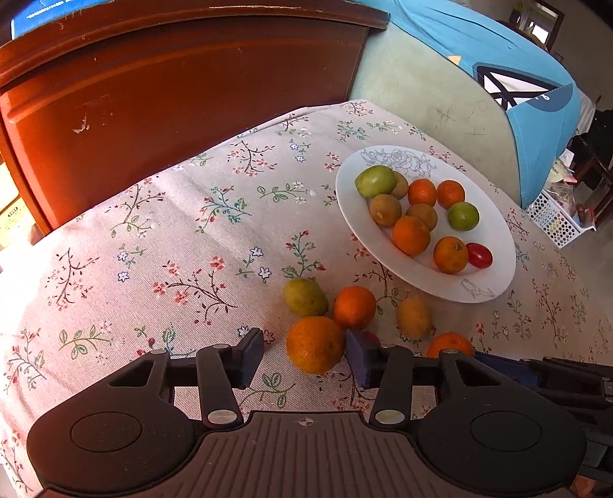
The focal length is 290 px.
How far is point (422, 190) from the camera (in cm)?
24.1
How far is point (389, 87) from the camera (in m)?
0.358
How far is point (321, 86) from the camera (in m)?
0.335
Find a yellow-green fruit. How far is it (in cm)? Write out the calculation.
Position in the image: (305, 297)
Edges: (283, 299), (325, 295)
Span in pixels = sqrt((325 - 283)^2 + (299 - 295)^2) = 42 px
Physical span: about 2.6 cm
Depth = focal length * physical span / span in pixels = 290 * 2.6 / 42 = 18.0 cm
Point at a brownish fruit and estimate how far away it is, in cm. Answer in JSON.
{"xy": [414, 316], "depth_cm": 18.0}
